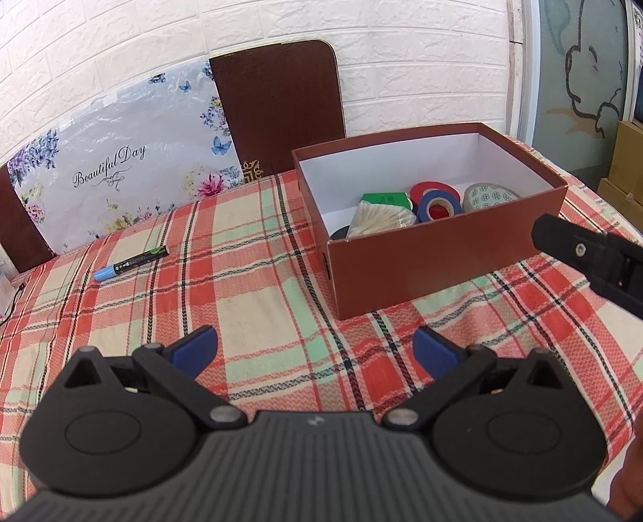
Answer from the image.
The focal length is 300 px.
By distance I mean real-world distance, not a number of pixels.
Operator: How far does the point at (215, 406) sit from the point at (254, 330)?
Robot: 220 mm
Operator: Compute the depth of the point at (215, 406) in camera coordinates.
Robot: 60 mm
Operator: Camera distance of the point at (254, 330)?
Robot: 275 mm
